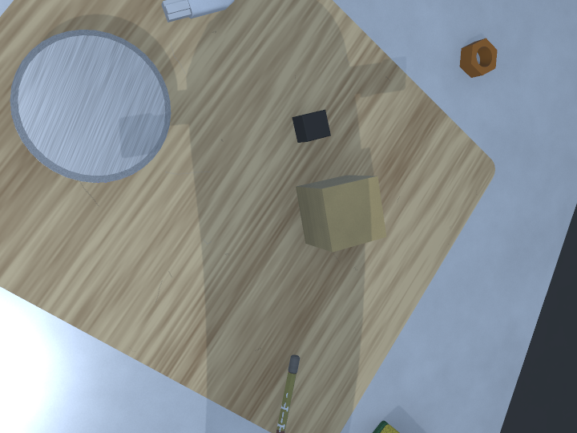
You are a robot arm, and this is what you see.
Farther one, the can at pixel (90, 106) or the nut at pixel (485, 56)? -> nut
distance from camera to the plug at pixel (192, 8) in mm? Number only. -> 327
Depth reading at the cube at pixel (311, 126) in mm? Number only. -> 359
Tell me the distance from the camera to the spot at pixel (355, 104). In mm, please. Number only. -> 392
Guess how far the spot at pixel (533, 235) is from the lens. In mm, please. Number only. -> 475
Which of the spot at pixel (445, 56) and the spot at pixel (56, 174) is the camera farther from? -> spot at pixel (445, 56)
